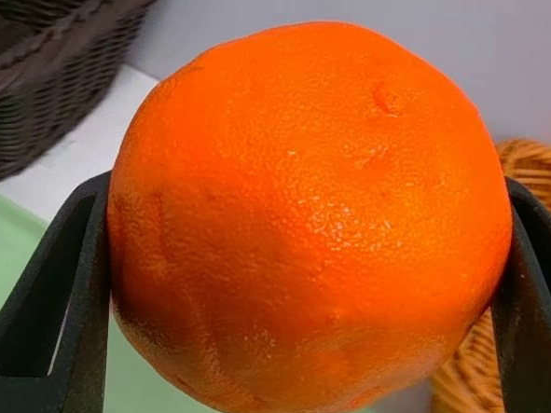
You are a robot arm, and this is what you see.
Input: How wide is the orange from the gripper's point of view?
Output: ~6.5cm
Input: Give me the range from the camera to the orange.
Output: ~8.0cm
